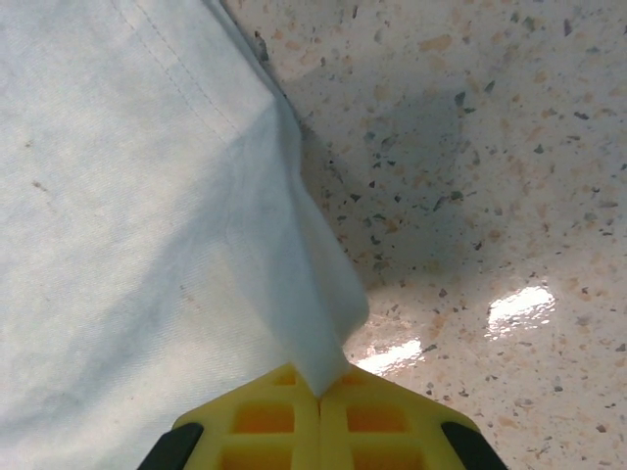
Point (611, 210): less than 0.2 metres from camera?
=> yes
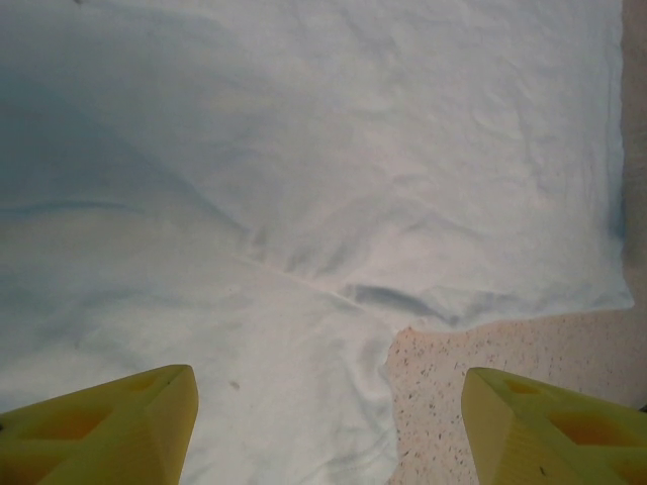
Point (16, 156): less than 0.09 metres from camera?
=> no
